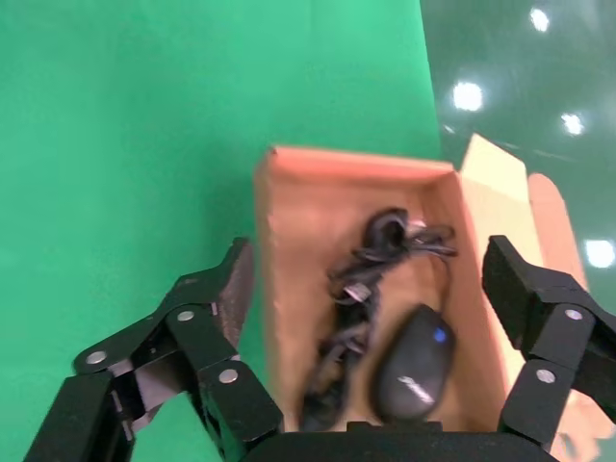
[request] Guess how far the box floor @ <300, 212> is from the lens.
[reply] about 349 mm
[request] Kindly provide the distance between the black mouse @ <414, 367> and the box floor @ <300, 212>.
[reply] about 153 mm
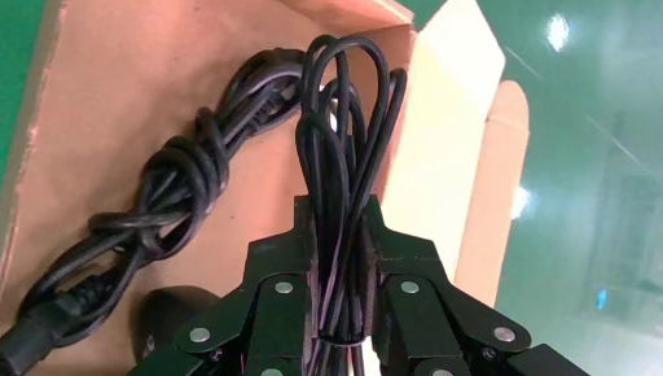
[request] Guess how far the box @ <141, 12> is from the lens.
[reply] about 261 mm
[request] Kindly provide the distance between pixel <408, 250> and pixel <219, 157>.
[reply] about 157 mm
